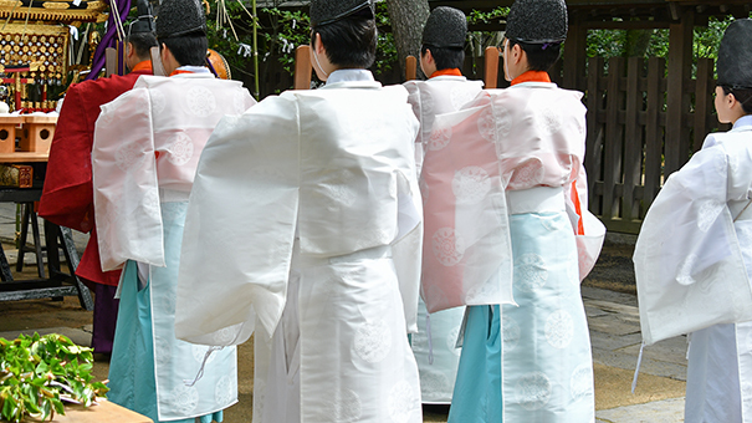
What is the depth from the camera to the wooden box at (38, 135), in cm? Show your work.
Opposite edges: (38, 112), (38, 153)
Actual size across the view ≈ 27.8 cm
Size in the image = 153 - 112 = 41 px
Focal length ≈ 960 px
Depth = focal length · actual size / size in the image = 960 · 27.8 / 41 = 650.9 cm
